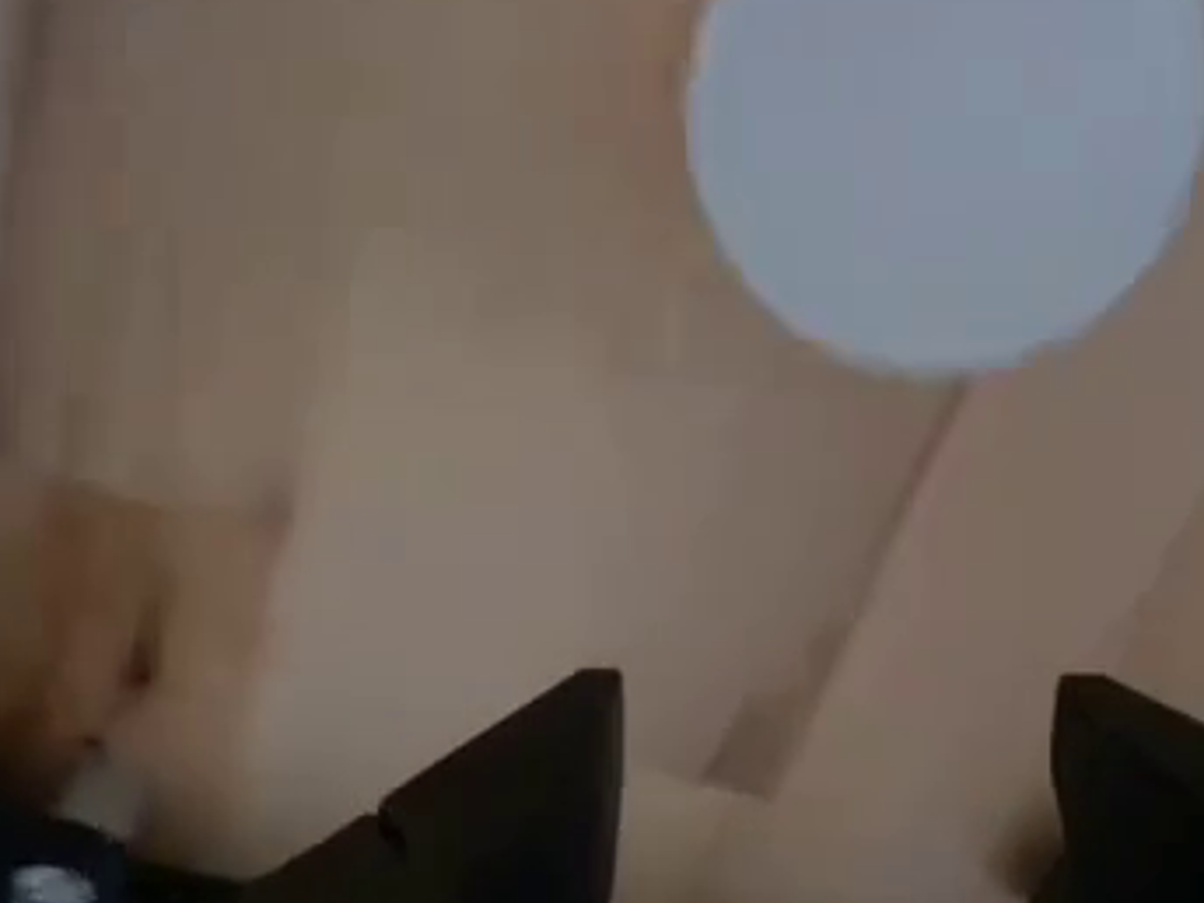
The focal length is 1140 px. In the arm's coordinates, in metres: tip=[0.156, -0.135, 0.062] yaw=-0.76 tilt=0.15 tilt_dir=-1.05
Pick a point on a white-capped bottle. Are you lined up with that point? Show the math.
White-capped bottle: at (950, 117)
Going straight down, the gripper lands at: (748, 474)
Offset right in the picture ≈ 0.008 m
Offset up in the picture ≈ 0.055 m
Picture right, in the arm's axes = (cos(yaw), sin(yaw)) = (cos(-0.76), sin(-0.76)) = (0.725, -0.689)
Picture up, in the arm's axes = (-sin(yaw), cos(yaw)) = (0.689, 0.725)
Move = offset right · picture right + offset up · picture up = 0.008 · (0.725, -0.689) + 0.055 · (0.689, 0.725) = (0.044, 0.034) m
New position = tip + move = (0.156, -0.135) + (0.044, 0.034) = (0.200, -0.101) m
Distance to move = √(0.044² + 0.034²) = 0.056 m
Lined up (within 0.02 m)? 0.056 ≥ 0.02, so no
